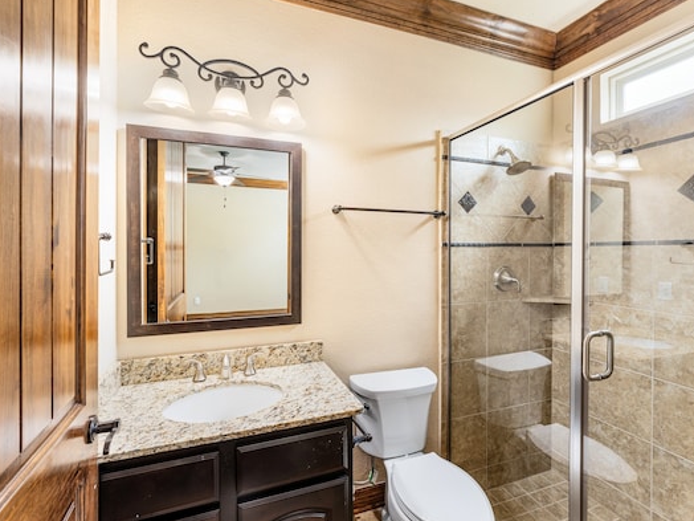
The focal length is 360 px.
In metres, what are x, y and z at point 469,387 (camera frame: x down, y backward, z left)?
(0.70, -2.01, -0.68)

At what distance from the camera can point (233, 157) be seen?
64.6 inches

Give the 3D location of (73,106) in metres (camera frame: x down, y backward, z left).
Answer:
(-0.31, -0.74, 0.55)

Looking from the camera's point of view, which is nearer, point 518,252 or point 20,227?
point 20,227

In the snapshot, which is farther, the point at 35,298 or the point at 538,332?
the point at 538,332

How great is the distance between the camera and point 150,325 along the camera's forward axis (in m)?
1.55

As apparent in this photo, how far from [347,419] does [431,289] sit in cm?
97

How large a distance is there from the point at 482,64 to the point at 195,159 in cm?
175

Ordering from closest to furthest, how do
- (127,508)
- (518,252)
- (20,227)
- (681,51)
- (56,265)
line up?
(20,227) → (56,265) → (127,508) → (681,51) → (518,252)

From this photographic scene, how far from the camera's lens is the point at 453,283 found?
2048mm

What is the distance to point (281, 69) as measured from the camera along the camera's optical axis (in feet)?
5.64

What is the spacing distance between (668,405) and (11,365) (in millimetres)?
2155

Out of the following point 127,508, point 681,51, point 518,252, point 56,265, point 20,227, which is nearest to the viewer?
point 20,227

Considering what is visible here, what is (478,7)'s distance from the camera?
6.69 ft

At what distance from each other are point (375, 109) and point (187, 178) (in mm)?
1006

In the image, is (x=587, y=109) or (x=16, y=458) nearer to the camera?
(x=16, y=458)

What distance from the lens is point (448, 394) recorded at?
6.84ft

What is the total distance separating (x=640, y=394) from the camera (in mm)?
1592

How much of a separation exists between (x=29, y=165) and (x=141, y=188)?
1023 mm

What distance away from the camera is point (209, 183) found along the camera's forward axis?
161 cm

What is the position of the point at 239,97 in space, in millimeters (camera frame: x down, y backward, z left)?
(-708, -1569, 466)

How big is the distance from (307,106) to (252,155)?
38 cm

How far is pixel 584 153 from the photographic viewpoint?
143 centimetres
